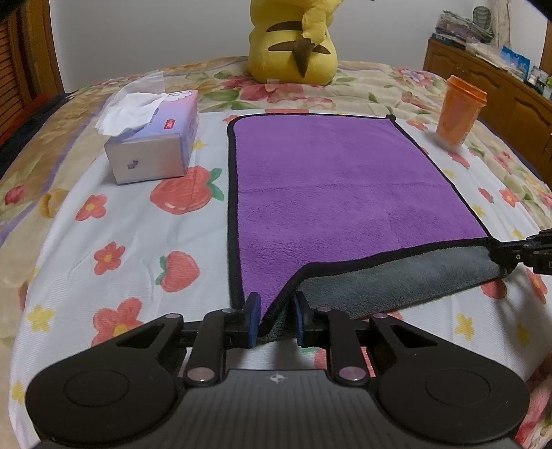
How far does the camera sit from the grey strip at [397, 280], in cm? 17.9 centimeters
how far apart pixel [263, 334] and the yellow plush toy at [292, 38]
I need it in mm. 616 millimeters
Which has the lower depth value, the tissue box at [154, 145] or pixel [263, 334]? pixel [263, 334]
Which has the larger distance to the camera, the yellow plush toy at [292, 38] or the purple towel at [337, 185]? the yellow plush toy
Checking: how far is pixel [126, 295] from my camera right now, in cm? 17.2 centimeters
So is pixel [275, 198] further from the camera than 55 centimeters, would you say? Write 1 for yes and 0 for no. 0
